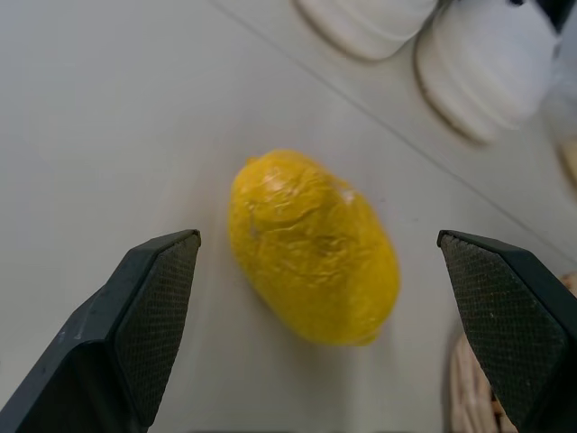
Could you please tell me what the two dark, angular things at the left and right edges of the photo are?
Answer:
Gripper fingers
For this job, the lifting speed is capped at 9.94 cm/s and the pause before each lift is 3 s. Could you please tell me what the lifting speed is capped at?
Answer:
The lifting speed is capped at 9.94 cm/s.
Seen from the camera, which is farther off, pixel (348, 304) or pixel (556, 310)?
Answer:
Pixel (348, 304)
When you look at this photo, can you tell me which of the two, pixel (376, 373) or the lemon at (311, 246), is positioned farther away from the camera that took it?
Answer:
Pixel (376, 373)
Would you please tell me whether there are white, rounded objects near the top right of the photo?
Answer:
Yes, there are
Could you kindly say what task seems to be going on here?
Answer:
Picking up a yellow object
